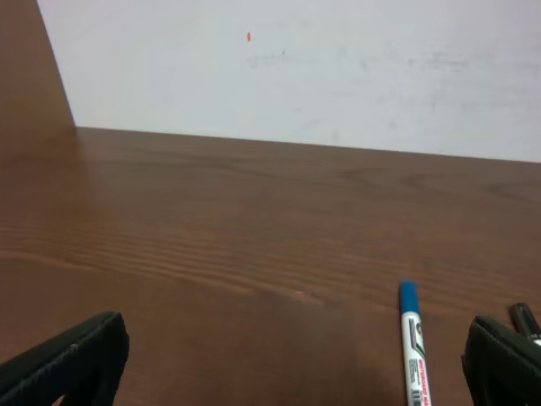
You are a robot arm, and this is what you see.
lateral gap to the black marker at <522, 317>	right by 18.9 cm
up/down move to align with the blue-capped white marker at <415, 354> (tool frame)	down by 14.1 cm
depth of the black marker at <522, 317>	29.9 cm
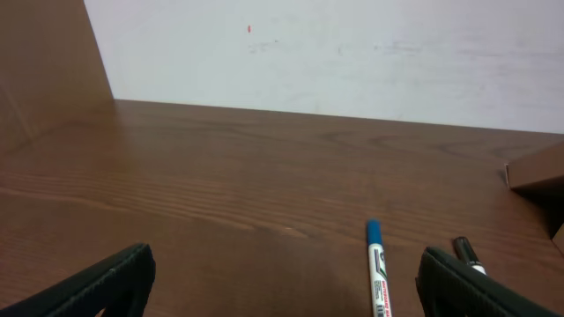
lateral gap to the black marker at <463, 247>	right by 18.9 cm
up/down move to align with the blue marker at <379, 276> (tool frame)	down by 14.1 cm
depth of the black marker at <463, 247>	29.9 cm
